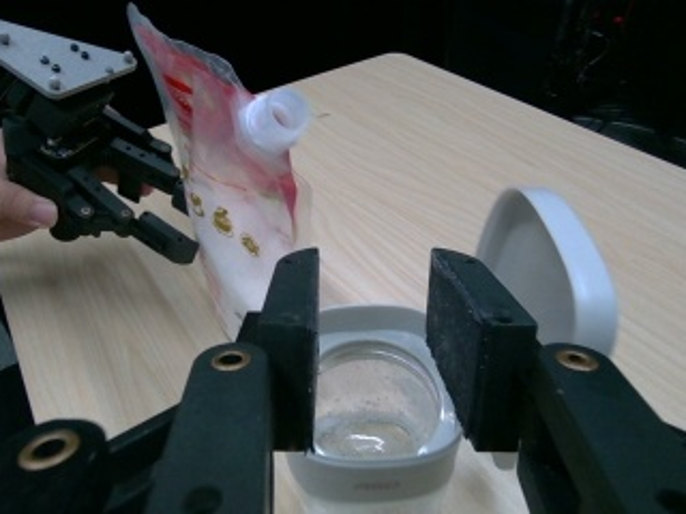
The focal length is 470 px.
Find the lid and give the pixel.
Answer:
(549, 266)

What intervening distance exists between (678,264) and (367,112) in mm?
364

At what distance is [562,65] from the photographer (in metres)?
1.656

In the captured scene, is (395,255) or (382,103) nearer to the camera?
(395,255)

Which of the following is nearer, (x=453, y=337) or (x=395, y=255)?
(x=453, y=337)

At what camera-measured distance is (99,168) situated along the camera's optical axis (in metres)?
0.315

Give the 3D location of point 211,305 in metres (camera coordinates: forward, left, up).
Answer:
(0.355, 0.101, -0.037)

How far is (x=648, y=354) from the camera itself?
318 mm

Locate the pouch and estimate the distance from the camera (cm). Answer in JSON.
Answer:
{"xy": [226, 180], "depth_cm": 22.7}

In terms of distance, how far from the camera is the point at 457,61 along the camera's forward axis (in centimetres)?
154.5

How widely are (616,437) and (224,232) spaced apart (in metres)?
0.214

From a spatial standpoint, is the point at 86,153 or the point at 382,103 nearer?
the point at 86,153

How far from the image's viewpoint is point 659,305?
1.143 ft

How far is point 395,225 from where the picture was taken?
0.419 m

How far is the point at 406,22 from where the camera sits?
4.793 feet

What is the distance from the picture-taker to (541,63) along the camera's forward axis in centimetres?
148.3

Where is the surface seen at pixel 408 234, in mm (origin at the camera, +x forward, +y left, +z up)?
(411, -57, 20)

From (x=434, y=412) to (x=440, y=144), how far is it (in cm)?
38.4

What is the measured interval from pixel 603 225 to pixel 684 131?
1.727 metres
